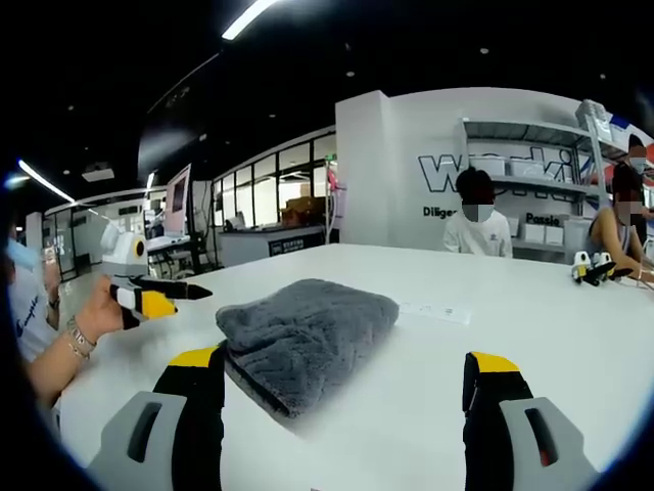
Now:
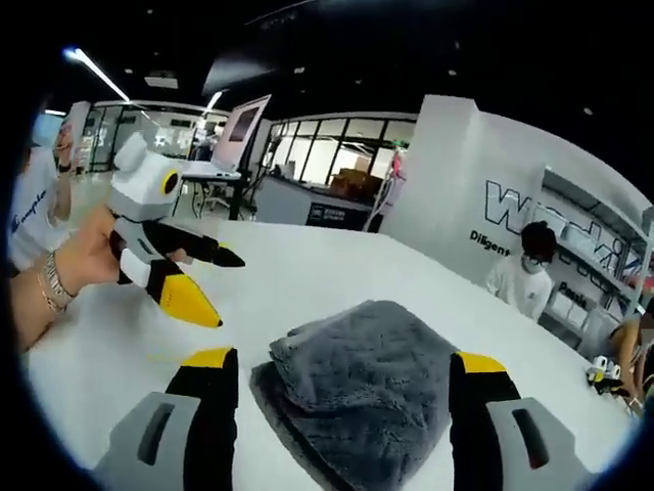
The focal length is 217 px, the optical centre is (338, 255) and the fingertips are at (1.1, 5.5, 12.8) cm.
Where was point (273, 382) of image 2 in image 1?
[227, 347]
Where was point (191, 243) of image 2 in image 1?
[167, 288]
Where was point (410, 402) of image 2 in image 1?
[312, 329]
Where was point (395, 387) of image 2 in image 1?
[301, 322]
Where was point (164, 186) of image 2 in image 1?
[136, 251]
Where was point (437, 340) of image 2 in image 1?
[347, 291]
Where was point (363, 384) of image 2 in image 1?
[278, 325]
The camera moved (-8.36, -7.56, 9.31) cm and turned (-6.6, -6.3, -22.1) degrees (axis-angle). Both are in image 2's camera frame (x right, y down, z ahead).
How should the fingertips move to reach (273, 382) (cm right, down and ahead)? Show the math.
Match in image 1: (227, 347)
Lens distortion: too large to triangulate
Depth by eye ≈ 15.7 cm
Right of the camera ≈ -5.6 cm
Down from the camera ≈ 10.9 cm
Offset = (right, down, depth) - fingertips = (-5.6, 10.9, 15.7) - (1.1, 5.5, 12.8) = (-6.7, 5.4, 2.9) cm
Between the fingers? no
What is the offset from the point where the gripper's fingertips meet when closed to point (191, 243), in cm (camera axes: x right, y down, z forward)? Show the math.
Match in image 1: (167, 288)
Lens distortion: too large to triangulate
Depth by eye ≈ 21.3 cm
Right of the camera ≈ -17.3 cm
Down from the camera ≈ -1.3 cm
Offset = (right, down, depth) - fingertips = (-17.3, -1.3, 21.3) - (1.1, 5.5, 12.8) = (-18.4, -6.8, 8.5) cm
Between the fingers? no
